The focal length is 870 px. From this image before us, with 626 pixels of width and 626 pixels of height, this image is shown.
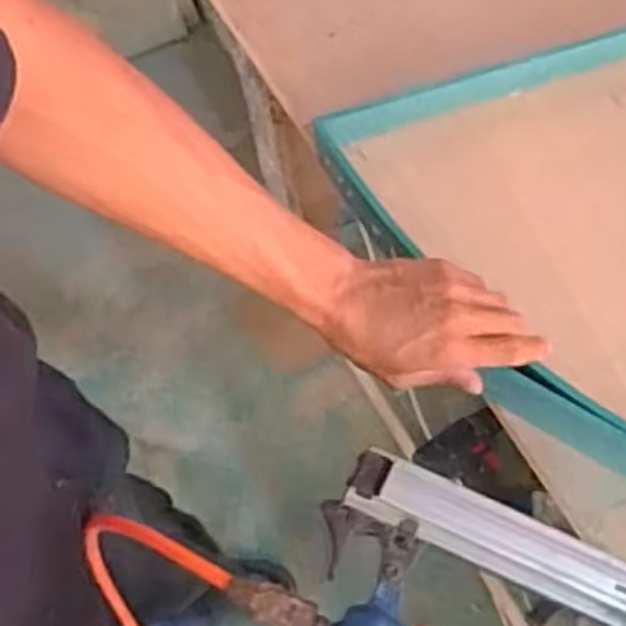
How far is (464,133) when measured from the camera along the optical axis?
28.88 inches

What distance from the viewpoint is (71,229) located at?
1.763 m

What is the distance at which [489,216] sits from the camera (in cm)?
68.9

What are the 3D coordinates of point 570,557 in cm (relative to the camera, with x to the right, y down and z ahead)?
(15.1, 14.4, 48.6)

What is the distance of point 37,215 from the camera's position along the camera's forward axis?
1750 mm

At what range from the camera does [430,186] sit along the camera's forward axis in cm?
70.5

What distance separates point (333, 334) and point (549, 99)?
0.331m

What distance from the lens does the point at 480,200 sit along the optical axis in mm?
699

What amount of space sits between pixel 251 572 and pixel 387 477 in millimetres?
948

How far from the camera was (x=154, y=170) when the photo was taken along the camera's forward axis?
471 mm

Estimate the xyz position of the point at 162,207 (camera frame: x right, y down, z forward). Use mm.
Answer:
(-73, -54, 483)

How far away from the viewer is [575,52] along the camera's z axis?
2.374ft

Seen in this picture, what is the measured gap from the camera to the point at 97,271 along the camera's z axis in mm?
1732

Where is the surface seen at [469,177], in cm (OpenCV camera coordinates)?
(13.1, -11.1, 71.2)

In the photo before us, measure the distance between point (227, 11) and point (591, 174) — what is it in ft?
1.237
